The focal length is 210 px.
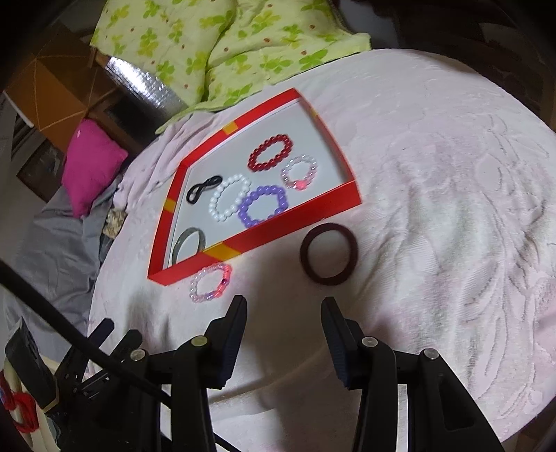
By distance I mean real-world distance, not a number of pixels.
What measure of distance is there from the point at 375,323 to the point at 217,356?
3.98 inches

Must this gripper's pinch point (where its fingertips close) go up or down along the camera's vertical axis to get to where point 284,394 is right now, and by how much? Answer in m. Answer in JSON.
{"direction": "down", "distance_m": 0.071}

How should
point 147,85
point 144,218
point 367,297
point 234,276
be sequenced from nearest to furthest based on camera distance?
1. point 367,297
2. point 234,276
3. point 144,218
4. point 147,85

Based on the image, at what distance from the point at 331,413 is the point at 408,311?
0.284ft

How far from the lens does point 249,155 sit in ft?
0.95

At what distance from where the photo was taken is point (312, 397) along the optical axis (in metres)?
0.12

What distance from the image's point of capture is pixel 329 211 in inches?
6.91

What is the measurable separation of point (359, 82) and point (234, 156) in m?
0.26

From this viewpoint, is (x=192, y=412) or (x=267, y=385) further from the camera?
(x=267, y=385)

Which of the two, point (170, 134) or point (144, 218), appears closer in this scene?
point (144, 218)

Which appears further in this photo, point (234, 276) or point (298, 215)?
point (234, 276)

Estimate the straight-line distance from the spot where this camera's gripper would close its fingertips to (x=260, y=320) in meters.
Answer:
0.05

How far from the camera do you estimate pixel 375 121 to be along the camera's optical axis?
21.6 cm

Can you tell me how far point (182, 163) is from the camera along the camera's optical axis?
1.256 feet

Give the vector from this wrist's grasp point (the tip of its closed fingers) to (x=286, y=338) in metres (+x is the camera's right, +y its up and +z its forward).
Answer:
(0.002, -0.035, 0.023)

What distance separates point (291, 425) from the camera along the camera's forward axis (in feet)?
0.38

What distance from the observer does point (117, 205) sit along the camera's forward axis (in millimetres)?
611

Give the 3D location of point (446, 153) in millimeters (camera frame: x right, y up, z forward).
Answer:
(165, 93, 153)

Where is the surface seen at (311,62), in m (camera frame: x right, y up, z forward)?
(0.081, 0.500, 0.422)

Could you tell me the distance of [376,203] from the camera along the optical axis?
0.548 feet

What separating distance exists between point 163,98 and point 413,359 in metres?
1.20

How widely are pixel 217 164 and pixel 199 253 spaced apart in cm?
19.9

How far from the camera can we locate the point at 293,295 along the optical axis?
0.543 ft

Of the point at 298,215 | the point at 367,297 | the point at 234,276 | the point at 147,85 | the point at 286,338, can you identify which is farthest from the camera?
the point at 147,85

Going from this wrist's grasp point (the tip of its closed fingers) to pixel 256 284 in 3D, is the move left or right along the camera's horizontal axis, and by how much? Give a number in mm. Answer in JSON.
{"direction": "left", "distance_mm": 24}

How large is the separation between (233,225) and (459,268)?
8.66 inches

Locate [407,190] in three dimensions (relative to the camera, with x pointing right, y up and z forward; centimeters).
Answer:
(10.9, 4.7, 15.8)
